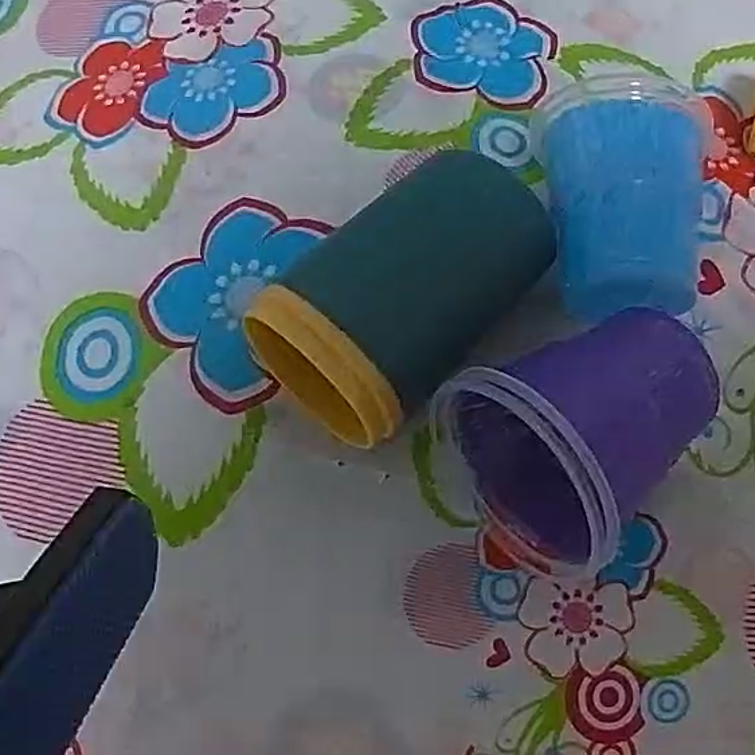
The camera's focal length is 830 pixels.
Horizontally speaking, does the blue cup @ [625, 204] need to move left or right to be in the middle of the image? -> left
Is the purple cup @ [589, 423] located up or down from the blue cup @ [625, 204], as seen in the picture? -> down
